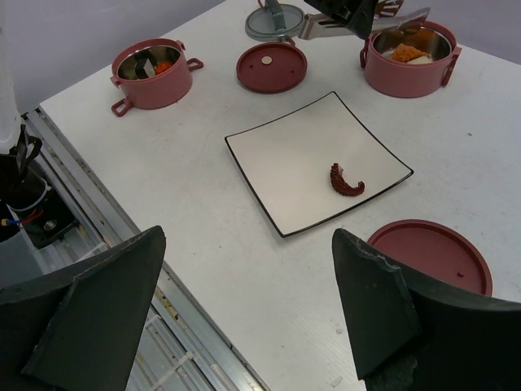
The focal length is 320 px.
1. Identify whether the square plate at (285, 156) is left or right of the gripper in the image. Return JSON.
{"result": "right"}
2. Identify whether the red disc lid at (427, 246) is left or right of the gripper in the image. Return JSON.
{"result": "right"}
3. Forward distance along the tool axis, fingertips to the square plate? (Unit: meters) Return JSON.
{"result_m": 0.298}
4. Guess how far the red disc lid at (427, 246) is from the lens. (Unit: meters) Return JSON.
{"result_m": 0.409}
